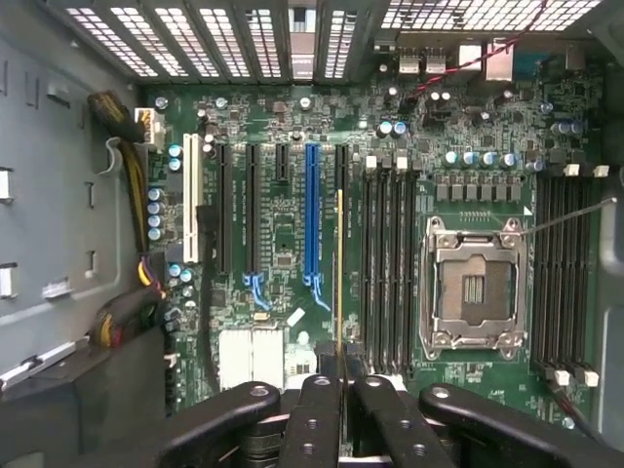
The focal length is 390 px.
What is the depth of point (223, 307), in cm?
27.4
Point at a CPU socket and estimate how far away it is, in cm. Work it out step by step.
Pixel: (473, 270)
Endpoints: (472, 348), (474, 231)
Span in the image = sqrt((474 - 472)**2 + (348 - 231)**2) = 117 px
True span ~ 8.3 cm
Distance = focal length * true span / span in the image = 390 * 8.3 / 117 = 27.7 cm
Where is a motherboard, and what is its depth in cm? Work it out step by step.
Pixel: (441, 175)
Endpoints: (154, 251), (595, 244)
Span in the image = sqrt((595 - 154)**2 + (251 - 244)**2) = 441 px
True span ~ 31.4 cm
Distance = focal length * true span / span in the image = 390 * 31.4 / 441 = 27.8 cm
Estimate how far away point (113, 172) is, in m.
0.225
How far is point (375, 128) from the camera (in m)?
0.270
